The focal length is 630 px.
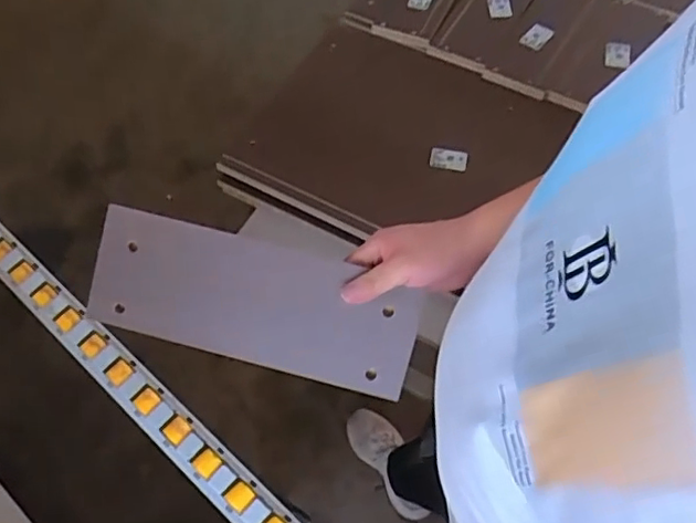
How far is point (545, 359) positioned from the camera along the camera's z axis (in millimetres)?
324

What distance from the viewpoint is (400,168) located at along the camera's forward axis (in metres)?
1.123

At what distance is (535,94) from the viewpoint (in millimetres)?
1218

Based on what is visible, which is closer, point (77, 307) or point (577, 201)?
point (577, 201)

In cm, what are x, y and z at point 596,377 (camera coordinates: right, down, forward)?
(10.7, 5.2, 29.0)

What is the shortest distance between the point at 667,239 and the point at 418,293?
0.344m

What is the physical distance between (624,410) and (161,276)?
0.464m

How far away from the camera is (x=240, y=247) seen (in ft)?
2.072

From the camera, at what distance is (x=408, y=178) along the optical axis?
1132mm

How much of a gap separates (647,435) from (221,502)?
0.480 metres

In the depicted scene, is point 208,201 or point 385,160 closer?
point 385,160

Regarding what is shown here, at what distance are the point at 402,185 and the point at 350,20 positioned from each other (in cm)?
39.8

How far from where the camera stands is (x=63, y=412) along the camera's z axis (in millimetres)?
1399

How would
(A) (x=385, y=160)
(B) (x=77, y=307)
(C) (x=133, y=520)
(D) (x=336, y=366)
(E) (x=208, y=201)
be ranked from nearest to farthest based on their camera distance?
1. (D) (x=336, y=366)
2. (B) (x=77, y=307)
3. (A) (x=385, y=160)
4. (C) (x=133, y=520)
5. (E) (x=208, y=201)

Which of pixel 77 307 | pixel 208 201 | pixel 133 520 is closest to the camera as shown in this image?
pixel 77 307

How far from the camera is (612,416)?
0.275 m

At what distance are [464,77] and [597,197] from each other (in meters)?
0.951

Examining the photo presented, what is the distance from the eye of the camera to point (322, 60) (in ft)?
3.994

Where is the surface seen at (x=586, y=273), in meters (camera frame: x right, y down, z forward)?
(0.111, 0.007, 0.315)

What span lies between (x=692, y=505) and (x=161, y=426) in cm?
54.1

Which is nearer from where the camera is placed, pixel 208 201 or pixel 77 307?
pixel 77 307

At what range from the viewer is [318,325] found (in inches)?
24.50

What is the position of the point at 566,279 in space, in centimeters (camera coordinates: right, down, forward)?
(10.6, 1.0, 32.7)
